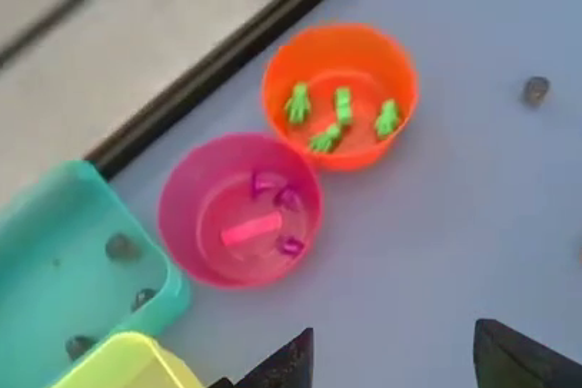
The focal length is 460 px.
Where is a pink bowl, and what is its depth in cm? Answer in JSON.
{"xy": [240, 212], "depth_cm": 37.1}
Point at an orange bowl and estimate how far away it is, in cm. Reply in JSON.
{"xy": [339, 93], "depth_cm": 38.1}
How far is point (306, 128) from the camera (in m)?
0.388
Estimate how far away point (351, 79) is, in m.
0.398
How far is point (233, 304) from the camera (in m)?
0.355
